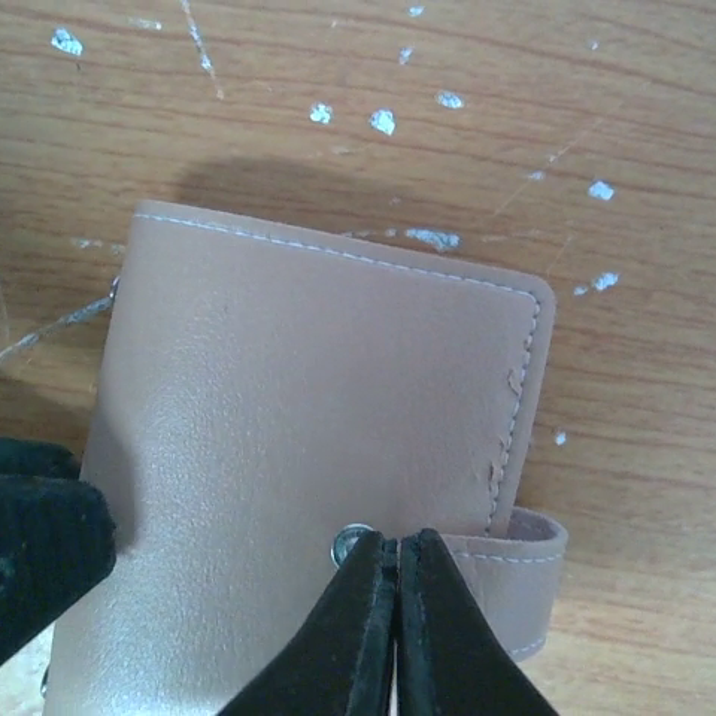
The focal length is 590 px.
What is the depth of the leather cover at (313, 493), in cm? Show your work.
Actual size ≈ 8.4 cm
Endpoints: (85, 455), (564, 536)
Size in the image = sqrt((564 - 85)^2 + (536 - 455)^2) = 486 px
Distance from the camera = focal length * actual size / size in the image = 590 * 8.4 / 486 = 10.2 cm
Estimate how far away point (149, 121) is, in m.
0.115
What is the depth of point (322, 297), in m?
0.095
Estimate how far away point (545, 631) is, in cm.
10.2
